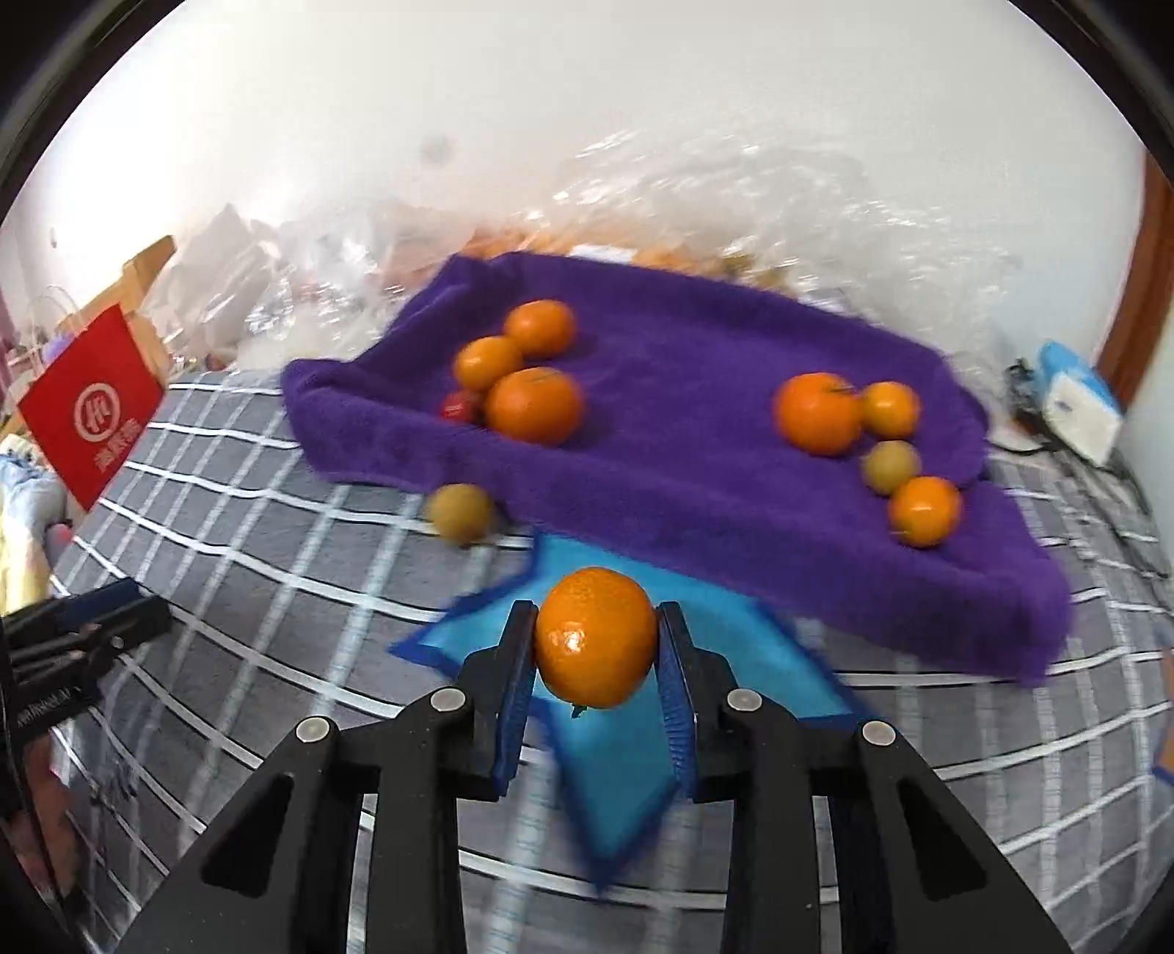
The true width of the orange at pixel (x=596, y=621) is 3 cm.
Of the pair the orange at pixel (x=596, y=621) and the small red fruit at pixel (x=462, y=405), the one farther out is the small red fruit.
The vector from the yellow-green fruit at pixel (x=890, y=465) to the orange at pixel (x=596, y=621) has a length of 16 cm.
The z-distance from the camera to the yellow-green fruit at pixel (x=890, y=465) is 18 cm.
